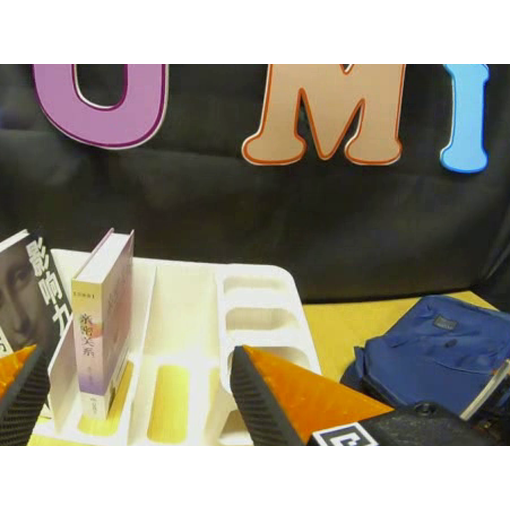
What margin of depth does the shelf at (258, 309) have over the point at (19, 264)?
about 4.1 in
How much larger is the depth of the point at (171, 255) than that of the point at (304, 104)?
about 4.9 in
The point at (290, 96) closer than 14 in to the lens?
no
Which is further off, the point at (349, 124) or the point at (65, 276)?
the point at (349, 124)
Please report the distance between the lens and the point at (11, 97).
about 16.4 in
